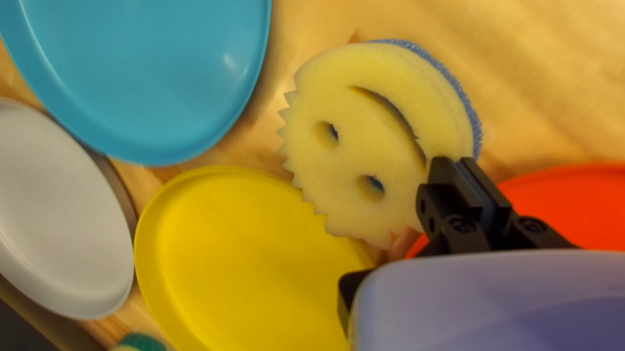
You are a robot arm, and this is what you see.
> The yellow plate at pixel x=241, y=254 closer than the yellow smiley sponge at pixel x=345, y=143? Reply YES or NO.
NO
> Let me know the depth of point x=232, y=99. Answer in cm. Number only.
26.9
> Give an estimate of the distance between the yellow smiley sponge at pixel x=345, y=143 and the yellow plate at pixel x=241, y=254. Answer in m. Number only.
0.195
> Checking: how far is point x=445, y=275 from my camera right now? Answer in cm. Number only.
7.4
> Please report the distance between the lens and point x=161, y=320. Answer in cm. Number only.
36.9
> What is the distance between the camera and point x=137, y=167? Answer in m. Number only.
0.332
